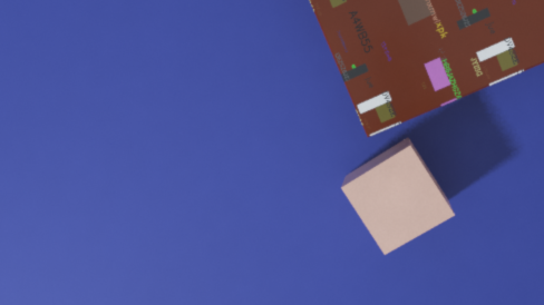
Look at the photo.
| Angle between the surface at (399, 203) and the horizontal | 0° |
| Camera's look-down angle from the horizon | 77° |
